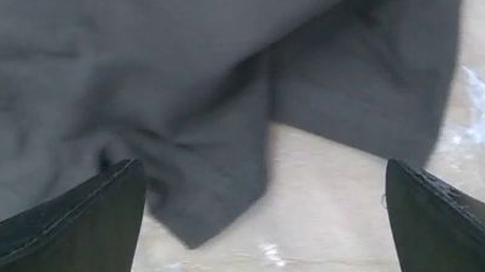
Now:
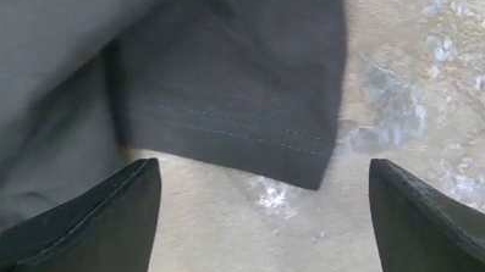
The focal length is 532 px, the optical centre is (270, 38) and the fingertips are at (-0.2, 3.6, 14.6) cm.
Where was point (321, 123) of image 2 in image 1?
[430, 120]
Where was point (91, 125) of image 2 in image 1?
[255, 96]
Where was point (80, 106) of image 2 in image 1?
[248, 80]
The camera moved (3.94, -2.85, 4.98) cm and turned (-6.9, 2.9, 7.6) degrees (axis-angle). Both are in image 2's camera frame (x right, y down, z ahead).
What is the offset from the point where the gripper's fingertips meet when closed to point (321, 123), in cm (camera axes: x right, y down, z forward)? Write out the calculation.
Same point in image 1: (430, 120)
Lens distortion: small
Corrected for the turn = (430, 120) rotated by (6.9, -2.9, -7.6) degrees = (405, 35)
Parallax in y = 35 - 123 = -88 px
Pixels from centre = 35 - 38 = -3 px
Depth = (focal length * move down - pixels from centre * move ahead) / parallax = (532 * (-2.85) - (-3) * 4.98) / (-88) = (-1516.2 - (-14.94)) / (-88) = -1501.26 / (-88) = 17.1 cm
Right of the camera = (x - centre x) * depth / focal length = (321 - 270) * 17.1 / 532 = 1.6 cm
Down from the camera = (y - centre y) * depth / focal length = (123 - 38) * 17.1 / 532 = 2.7 cm
From the fingertips = (right, down, depth) - fingertips = (1.6, 2.7, 17.1) - (-0.2, 3.6, 14.6) = (1.8, -0.9, 2.5) cm
Would closing now pinch that exact spot? no
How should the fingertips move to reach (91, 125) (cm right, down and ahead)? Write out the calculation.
Same point in image 1: (255, 96)
Lens distortion: small
Corrected for the turn = (255, 96) rotated by (6.9, -2.9, -7.6) degrees = (232, 35)
Parallax in x = 232 - 91 = 141 px
Pixels from centre = 232 - 270 = -38 px
Depth = (focal length * move right - pixels from centre * move ahead) / parallax = (532 * 3.94 - (-38) * 4.98) / 141 = (2096.08 - (-189.24)) / 141 = 2285.32 / 141 = 16.2 cm
Right of the camera = (x - centre x) * depth / focal length = (91 - 270) * 16.2 / 532 = -5.5 cm
Down from the camera = (y - centre y) * depth / focal length = (125 - 38) * 16.2 / 532 = 2.6 cm
From the fingertips = (right, down, depth) - fingertips = (-5.5, 2.6, 16.2) - (-0.2, 3.6, 14.6) = (-5.3, -1.0, 1.6) cm
Would closing now pinch that exact spot? no
